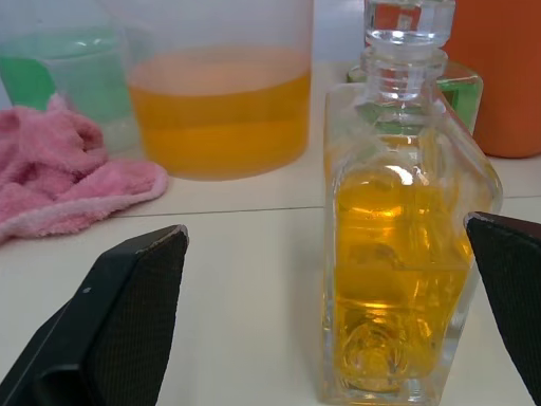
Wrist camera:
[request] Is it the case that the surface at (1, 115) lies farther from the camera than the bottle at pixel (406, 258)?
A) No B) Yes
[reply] B)
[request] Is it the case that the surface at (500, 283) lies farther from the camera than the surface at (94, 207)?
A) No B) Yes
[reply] A)
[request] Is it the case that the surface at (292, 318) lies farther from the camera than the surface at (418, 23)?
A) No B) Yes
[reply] B)
